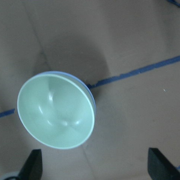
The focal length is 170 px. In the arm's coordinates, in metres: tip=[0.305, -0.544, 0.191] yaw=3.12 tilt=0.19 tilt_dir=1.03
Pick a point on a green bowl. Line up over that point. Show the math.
Green bowl: pixel (56, 116)
Where the gripper would land: (96, 104)
Error right in the image ~ -0.079 m
Error up in the image ~ -0.041 m
Image right, in the arm's axes = (cos(yaw), sin(yaw)) = (cos(3.12), sin(3.12)) = (-1.000, 0.022)
Image up, in the arm's axes = (-sin(yaw), cos(yaw)) = (-0.022, -1.000)
Move = error right * image right + error up * image up = -0.079 * (-1.000, 0.022) + (-0.041) * (-0.022, -1.000) = (0.080, 0.039) m
Goal = tip + move = (0.305, -0.544) + (0.080, 0.039) = (0.385, -0.505) m
Distance to move = sqrt(0.080**2 + 0.039**2) = 0.089 m
Lined up before moving (within 0.02 m)? 0.089 >= 0.02, so no
